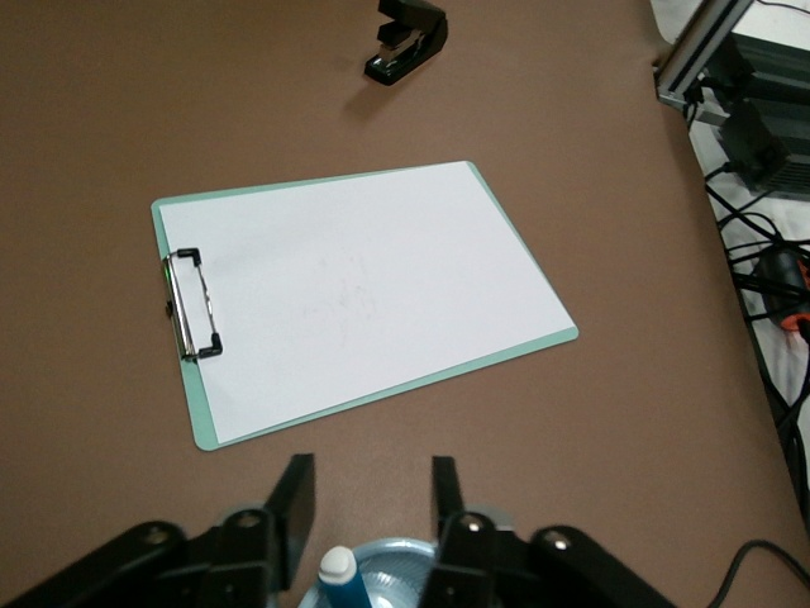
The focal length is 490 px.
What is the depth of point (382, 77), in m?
0.561
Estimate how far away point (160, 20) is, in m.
0.547
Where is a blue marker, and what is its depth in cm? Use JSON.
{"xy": [342, 582], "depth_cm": 18.2}
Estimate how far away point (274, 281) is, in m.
0.384
